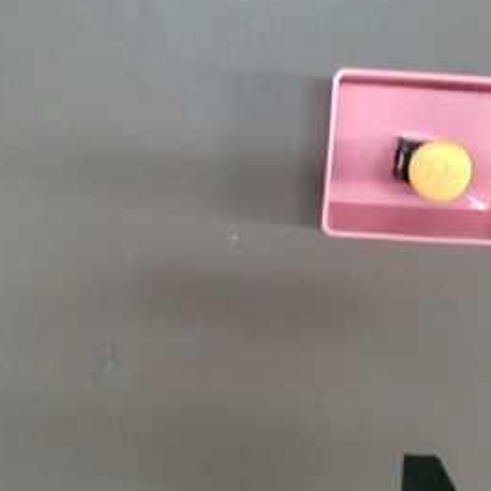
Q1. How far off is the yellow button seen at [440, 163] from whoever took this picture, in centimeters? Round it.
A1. 45 centimeters.

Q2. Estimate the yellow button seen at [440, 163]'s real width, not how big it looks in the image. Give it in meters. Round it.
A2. 0.04 meters.

